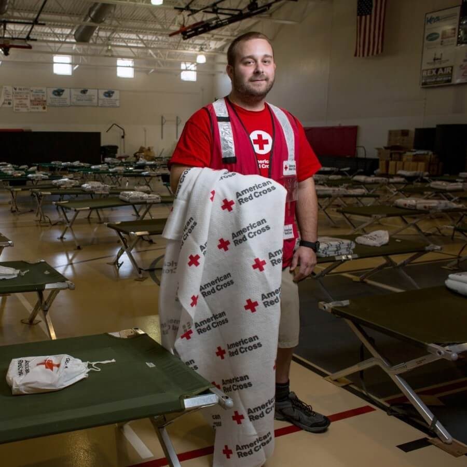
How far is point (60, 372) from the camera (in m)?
1.842
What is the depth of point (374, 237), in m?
4.762
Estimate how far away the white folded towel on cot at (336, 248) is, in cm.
427.0
